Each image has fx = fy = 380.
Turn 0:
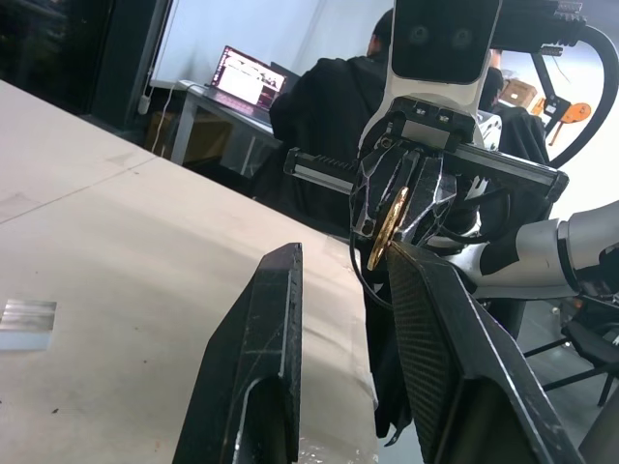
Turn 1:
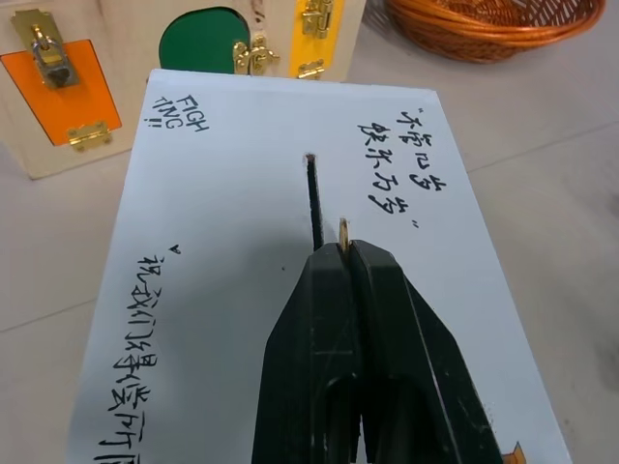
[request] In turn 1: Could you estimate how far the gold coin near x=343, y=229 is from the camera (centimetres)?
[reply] Approximately 11 centimeters.
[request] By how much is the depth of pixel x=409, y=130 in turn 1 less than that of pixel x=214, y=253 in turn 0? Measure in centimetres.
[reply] 31 centimeters.
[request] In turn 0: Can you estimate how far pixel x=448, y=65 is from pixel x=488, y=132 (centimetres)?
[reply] Approximately 10 centimeters.
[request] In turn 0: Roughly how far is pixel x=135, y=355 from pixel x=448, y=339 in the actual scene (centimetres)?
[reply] Approximately 27 centimeters.
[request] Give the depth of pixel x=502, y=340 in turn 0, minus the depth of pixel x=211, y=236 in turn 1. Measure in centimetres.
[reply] -5 centimeters.
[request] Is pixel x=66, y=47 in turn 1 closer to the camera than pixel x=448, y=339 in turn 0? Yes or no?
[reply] No.
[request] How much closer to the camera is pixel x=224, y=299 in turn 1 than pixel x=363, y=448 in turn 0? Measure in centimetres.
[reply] 20 centimeters.
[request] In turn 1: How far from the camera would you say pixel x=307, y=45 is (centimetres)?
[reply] Approximately 33 centimeters.
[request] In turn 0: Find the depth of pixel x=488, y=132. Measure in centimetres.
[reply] Approximately 24 centimeters.
